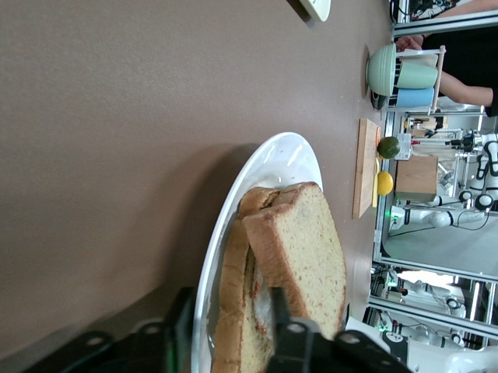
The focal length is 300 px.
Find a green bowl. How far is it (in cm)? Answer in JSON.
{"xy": [381, 65], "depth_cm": 68.9}
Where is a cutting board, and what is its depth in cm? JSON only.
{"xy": [367, 149], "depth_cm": 74.4}
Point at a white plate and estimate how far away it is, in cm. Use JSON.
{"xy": [284, 162], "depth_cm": 24.3}
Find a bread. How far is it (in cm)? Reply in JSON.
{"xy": [292, 237], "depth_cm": 18.3}
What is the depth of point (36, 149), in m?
0.101
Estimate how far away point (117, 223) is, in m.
0.133
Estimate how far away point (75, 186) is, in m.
0.115
